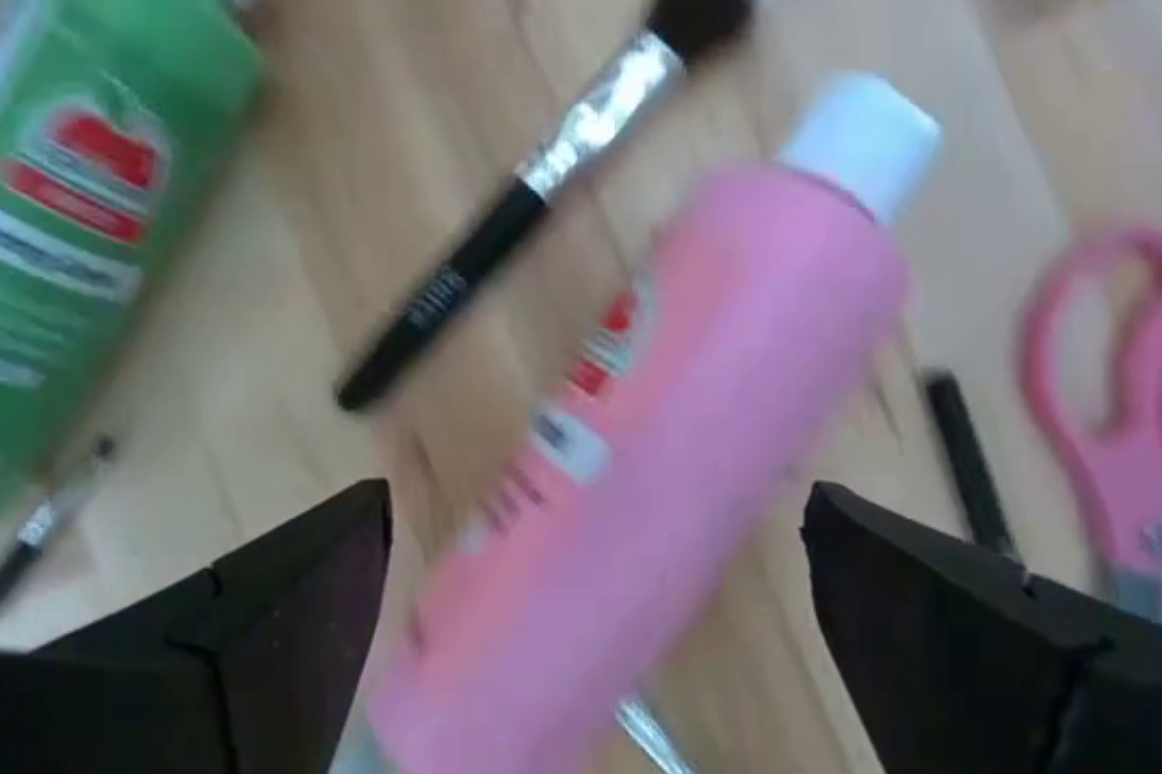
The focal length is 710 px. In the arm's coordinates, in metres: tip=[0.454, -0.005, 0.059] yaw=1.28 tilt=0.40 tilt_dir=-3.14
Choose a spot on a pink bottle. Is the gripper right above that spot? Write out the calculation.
Pink bottle: pixel (702, 411)
Spot straight below the gripper: (598, 493)
Error right in the picture ~ 0.019 m
Error up in the picture ~ 0.016 m
Picture right, in the arm's axes = (cos(yaw), sin(yaw)) = (cos(1.28), sin(1.28)) = (0.287, 0.958)
Picture up, in the arm's axes = (-sin(yaw), cos(yaw)) = (-0.958, 0.287)
Move = error right * picture right + error up * picture up = 0.019 * (0.287, 0.958) + 0.016 * (-0.958, 0.287) = (-0.010, 0.023) m
Goal = tip + move = (0.454, -0.005) + (-0.010, 0.023) = (0.444, 0.018) m
Distance to move = sqrt((-0.010)**2 + 0.023**2) = 0.025 m
Lined up (within 0.02 m)? 0.025 >= 0.02, so no
